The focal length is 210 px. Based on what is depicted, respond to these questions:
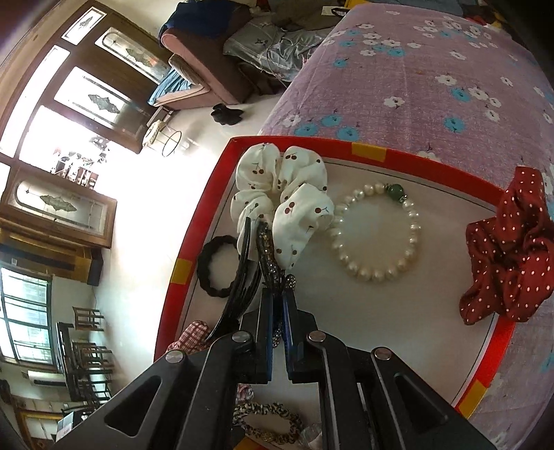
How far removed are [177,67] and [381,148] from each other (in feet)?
5.663

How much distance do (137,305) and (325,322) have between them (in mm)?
2113

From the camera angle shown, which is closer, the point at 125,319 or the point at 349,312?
the point at 349,312

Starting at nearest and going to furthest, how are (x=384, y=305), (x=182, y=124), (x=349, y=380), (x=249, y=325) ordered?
(x=349, y=380) → (x=249, y=325) → (x=384, y=305) → (x=182, y=124)

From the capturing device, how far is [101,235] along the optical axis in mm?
2263

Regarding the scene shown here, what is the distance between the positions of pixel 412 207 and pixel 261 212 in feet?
0.353

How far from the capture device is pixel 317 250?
150mm

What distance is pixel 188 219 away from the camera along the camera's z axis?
149.5 centimetres

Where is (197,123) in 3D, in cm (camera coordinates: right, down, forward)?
(-77.5, -117.6, 183.6)

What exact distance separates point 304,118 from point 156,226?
6.196 feet

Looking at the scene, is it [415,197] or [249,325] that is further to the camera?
[415,197]

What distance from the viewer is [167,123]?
7.489 feet

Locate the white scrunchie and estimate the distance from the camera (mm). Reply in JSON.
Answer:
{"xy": [280, 193], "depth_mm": 148}

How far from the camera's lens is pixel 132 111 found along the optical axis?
2.188 metres

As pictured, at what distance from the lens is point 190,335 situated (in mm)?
157

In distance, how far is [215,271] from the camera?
188 mm

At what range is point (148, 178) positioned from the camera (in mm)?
2114

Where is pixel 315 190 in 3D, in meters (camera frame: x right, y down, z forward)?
(0.025, -0.030, 0.125)
